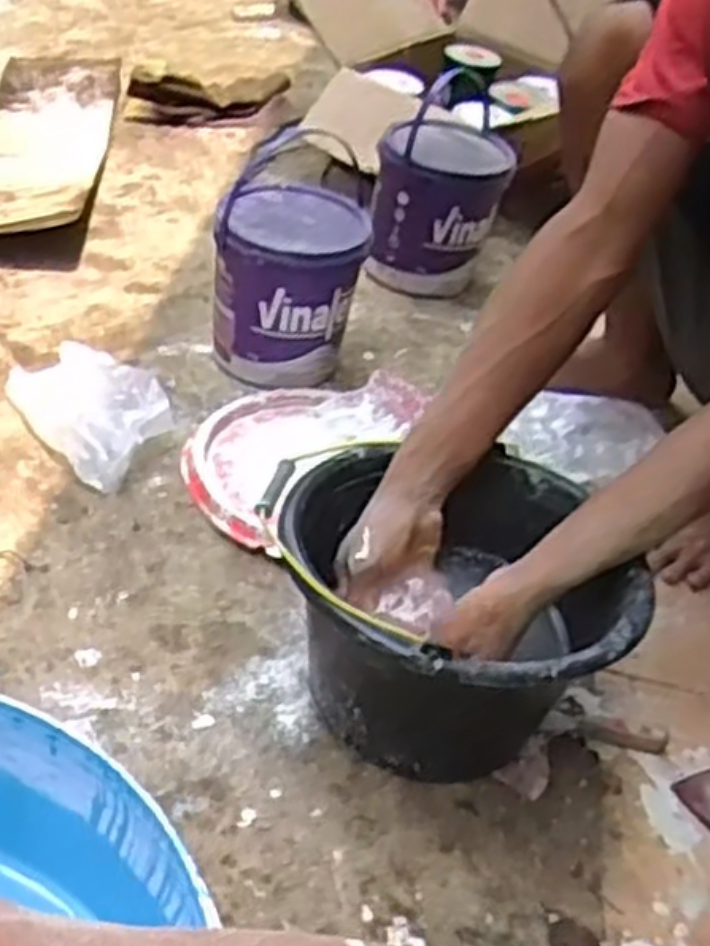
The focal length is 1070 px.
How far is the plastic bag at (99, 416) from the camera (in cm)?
122.5
